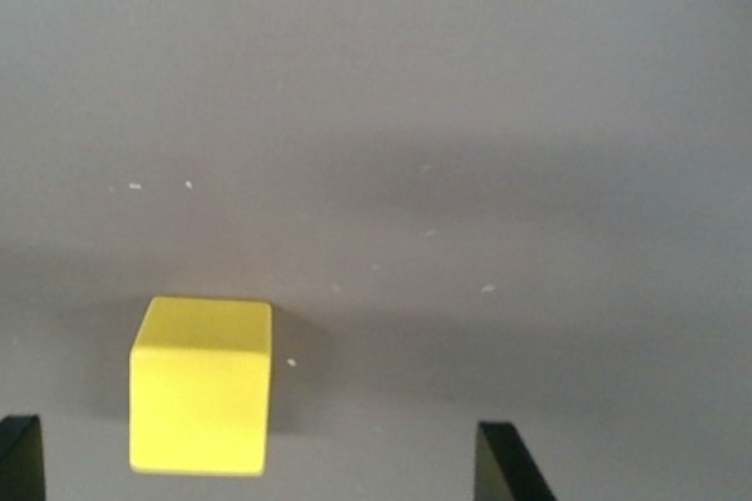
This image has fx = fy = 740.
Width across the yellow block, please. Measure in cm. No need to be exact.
5
